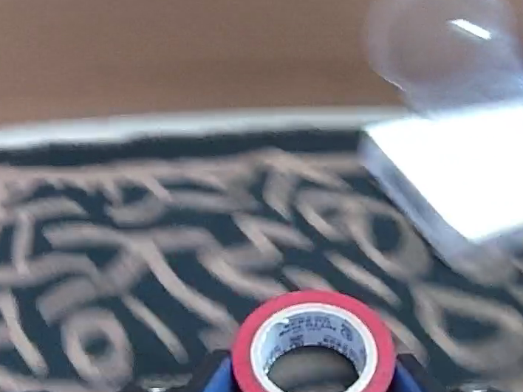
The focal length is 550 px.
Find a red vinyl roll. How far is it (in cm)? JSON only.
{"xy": [315, 317], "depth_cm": 15.8}
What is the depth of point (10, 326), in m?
0.171
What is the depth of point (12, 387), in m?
0.155
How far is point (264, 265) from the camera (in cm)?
20.2
